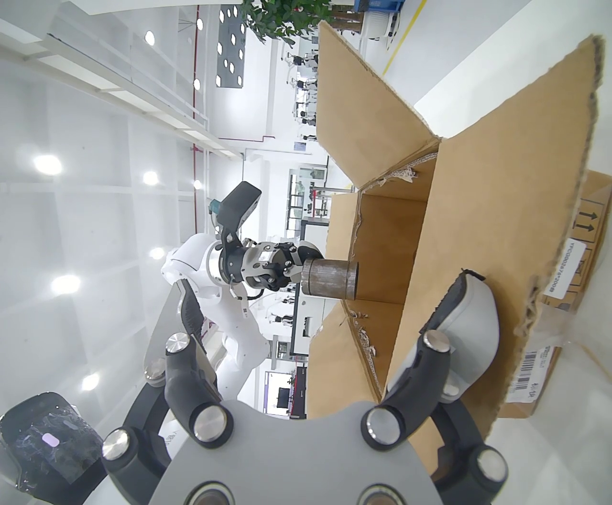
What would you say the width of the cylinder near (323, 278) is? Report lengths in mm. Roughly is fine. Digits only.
50
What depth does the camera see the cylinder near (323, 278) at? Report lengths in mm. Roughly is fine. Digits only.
303
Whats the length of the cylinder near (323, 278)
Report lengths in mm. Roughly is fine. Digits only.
72
